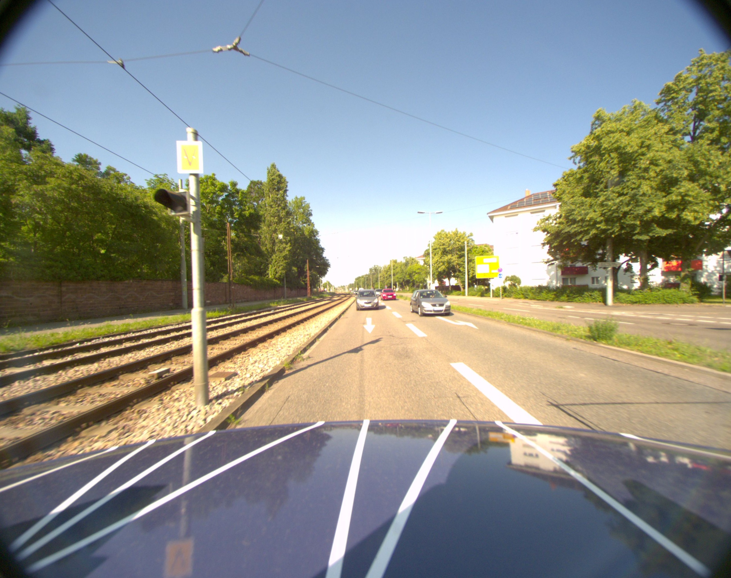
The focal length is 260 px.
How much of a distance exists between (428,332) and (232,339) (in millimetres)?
7061

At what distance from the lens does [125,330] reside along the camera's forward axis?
10297 mm

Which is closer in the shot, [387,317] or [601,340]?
[601,340]

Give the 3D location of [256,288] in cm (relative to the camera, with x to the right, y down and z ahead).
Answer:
(-1508, -47, 3506)

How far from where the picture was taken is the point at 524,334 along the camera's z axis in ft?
27.7

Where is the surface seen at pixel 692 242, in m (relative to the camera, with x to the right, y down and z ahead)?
(21.06, -3.17, 16.59)

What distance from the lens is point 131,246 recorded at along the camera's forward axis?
15.7 m

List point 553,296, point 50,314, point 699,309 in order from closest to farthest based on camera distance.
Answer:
1. point 50,314
2. point 699,309
3. point 553,296

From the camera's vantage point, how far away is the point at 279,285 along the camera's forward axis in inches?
1688

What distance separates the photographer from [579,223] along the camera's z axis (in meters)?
17.5

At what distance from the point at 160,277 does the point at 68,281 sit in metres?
7.28

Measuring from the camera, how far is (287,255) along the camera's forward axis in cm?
4522

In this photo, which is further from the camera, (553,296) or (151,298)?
(553,296)

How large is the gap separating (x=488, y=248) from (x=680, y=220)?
50.2 m

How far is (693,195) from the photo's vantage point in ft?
43.2

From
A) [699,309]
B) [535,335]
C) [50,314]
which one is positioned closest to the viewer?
[535,335]

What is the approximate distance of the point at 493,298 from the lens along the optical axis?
31.7 metres

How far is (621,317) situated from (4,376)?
869 inches

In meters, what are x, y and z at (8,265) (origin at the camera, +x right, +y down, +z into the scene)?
(-14.61, -1.07, 10.44)

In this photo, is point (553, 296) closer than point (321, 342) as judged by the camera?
No

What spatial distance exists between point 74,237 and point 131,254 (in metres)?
2.70

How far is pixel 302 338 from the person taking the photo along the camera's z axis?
8694 mm

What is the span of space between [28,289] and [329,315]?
1378 cm
